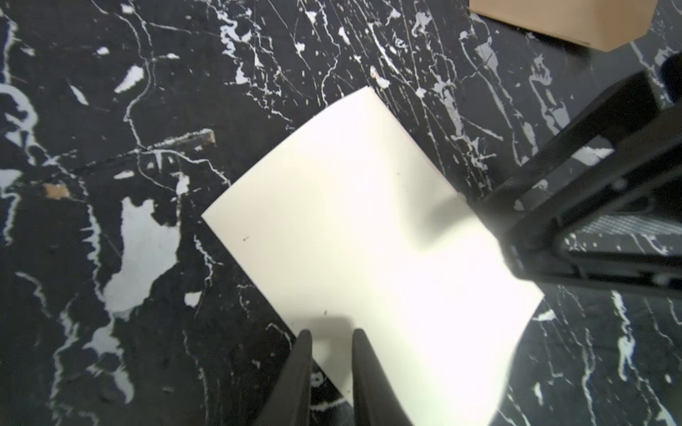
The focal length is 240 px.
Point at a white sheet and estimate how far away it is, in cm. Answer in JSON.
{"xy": [346, 227], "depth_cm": 11.0}
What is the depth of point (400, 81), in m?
0.135
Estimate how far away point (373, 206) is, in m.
0.115
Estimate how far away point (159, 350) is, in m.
0.088
